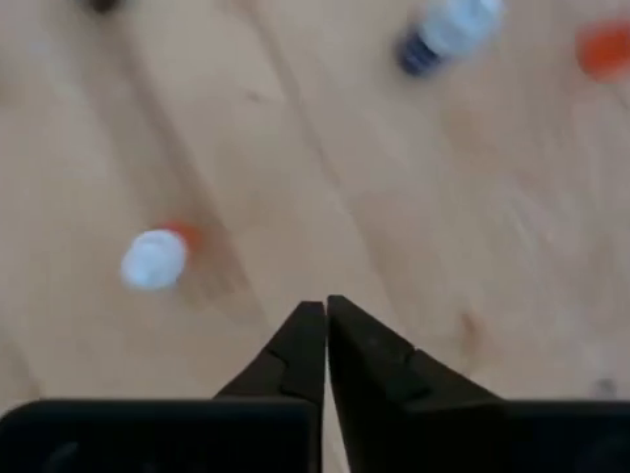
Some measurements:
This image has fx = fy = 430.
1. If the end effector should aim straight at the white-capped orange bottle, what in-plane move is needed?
Left 5 cm, then up 1 cm.
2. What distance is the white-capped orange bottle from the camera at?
12 cm.
